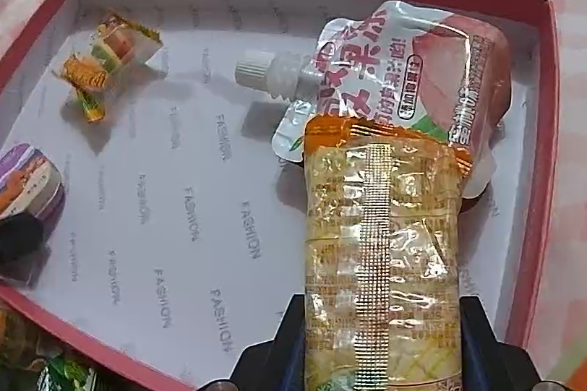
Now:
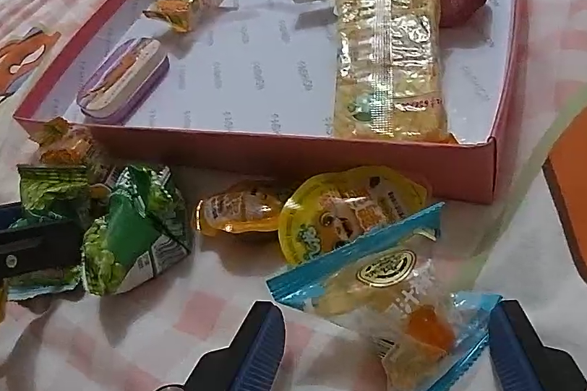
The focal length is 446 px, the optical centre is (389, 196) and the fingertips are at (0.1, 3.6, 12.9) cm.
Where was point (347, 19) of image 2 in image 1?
[321, 219]
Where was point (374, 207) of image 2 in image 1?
out of view
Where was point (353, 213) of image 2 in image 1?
out of view
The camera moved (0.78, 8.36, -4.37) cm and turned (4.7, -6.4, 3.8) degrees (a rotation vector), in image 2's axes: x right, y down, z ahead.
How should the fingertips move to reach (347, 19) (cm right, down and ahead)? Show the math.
Same point in image 1: (321, 219)
Lens distortion: small
With the camera's turn undone = (321, 219) rotated by (-4.7, 6.4, -3.8) degrees = (374, 258)
Disparity in y = 258 - 19 = 239 px
Pixels from centre = 258 - 196 = 62 px
Depth = (focal length × move down - pixels from centre × move ahead) / disparity = (446 × 8.36 - 62 × (-4.37)) / 239 = (3728.56 - (-270.94)) / 239 = 3999.5 / 239 = 16.7 cm
Right of the camera ≈ -1.7 cm
Down from the camera ≈ -7.0 cm
From the fingertips = (right, down, depth) - fingertips = (-1.7, -7.0, 16.7) - (0.1, 3.6, 12.9) = (-1.8, -10.6, 3.8) cm
If I closed now, would that point be between the fingertips? no
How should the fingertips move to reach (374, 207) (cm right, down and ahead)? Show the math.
Same point in image 1: out of view, so can't triangulate
Estimated depth ≈ 13.9 cm
Right of the camera = (x - centre x) × depth / focal length = (374 - 389) × 13.9 / 446 = -0.5 cm
Down from the camera = (y - centre y) × depth / focal length = (207 - 196) × 13.9 / 446 = 0.3 cm
From the fingertips = (right, down, depth) - fingertips = (-0.5, 0.3, 13.9) - (0.1, 3.6, 12.9) = (-0.6, -3.3, 1.0) cm
If I closed now, would that point be between the fingertips? no
